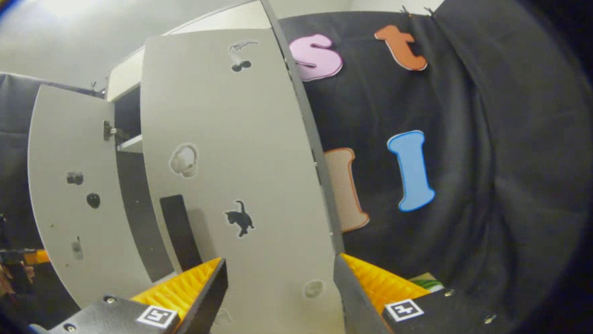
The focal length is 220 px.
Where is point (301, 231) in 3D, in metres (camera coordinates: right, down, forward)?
(0.009, 0.116, 0.329)

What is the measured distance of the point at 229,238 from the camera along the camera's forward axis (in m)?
0.292

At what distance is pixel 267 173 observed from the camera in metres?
0.322

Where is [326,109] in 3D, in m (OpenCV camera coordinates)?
(0.105, -0.224, 0.719)

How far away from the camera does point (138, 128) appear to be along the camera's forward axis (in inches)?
20.79

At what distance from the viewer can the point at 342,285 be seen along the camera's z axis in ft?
0.402

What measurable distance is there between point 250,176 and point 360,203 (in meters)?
0.510

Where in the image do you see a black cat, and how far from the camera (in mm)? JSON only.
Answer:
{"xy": [240, 218], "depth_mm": 302}

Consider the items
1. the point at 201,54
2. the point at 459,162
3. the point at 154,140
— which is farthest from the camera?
the point at 459,162

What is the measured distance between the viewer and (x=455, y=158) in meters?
0.686

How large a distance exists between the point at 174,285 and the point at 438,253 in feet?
3.135

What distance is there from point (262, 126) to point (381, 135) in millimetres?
522

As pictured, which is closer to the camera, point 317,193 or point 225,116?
point 225,116

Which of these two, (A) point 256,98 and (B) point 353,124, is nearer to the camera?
(A) point 256,98

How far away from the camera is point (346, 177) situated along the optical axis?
28.03 inches

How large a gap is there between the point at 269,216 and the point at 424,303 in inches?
10.64

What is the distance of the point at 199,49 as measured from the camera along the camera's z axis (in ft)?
0.967

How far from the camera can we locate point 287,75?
1.177 ft
